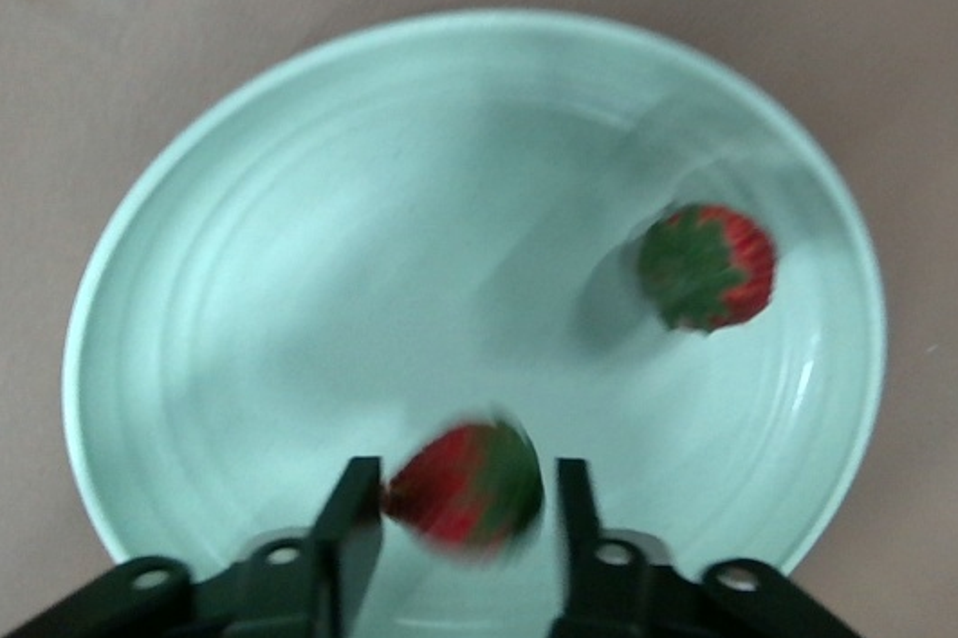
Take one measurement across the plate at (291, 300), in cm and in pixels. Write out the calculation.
True size ~ 19.4 cm
Opposite edges: (67, 334), (884, 334)
Apparent size = 884 - 67 = 817 px
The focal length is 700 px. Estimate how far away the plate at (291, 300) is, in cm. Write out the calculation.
Depth = focal length * true size / apparent size = 700 * 19.4 / 817 = 16.6 cm
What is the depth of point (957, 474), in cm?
23.0
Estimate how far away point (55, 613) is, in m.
0.100
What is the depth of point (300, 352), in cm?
18.3
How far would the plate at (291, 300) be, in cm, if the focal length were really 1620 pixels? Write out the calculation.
Depth = focal length * true size / apparent size = 1620 * 19.4 / 817 = 38.5 cm
